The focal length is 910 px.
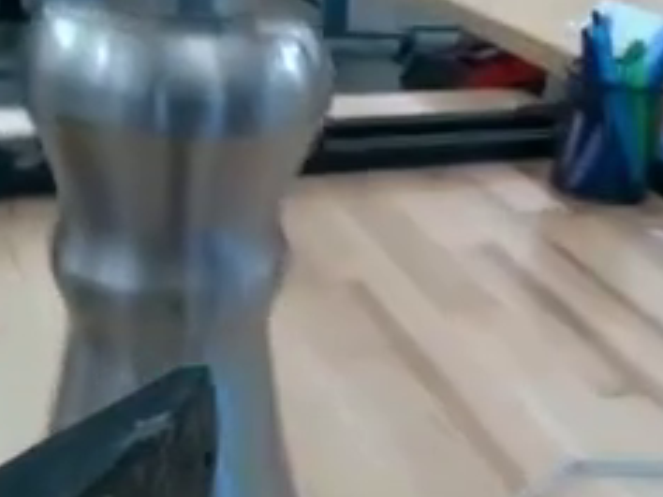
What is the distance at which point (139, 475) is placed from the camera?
0.08 m

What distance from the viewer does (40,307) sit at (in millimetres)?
534

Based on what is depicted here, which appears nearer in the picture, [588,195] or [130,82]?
[130,82]

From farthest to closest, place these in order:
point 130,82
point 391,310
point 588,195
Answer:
point 588,195
point 391,310
point 130,82

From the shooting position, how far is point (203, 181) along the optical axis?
0.459ft

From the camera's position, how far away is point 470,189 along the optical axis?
720 mm

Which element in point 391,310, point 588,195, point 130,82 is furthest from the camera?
point 588,195

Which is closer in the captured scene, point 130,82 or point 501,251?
point 130,82

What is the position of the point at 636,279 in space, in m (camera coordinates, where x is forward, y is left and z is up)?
(0.599, -0.207, -0.021)

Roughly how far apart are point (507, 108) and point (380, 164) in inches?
6.39

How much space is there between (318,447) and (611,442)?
0.481 feet

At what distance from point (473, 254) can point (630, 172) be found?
0.18 m

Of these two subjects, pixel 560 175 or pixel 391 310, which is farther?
pixel 560 175

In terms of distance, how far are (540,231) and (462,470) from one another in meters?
0.28

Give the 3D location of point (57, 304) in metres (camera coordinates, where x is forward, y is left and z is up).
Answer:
(0.538, 0.156, -0.033)

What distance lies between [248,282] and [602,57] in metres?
0.58

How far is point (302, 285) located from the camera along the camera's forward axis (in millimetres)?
572

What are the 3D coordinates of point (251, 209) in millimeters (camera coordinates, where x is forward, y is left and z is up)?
(146, 12, 6)

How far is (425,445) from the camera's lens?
1.435 feet

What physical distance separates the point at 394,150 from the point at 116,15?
622mm

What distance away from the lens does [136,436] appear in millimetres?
84

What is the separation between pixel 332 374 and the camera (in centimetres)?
48.7

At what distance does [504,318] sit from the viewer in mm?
546
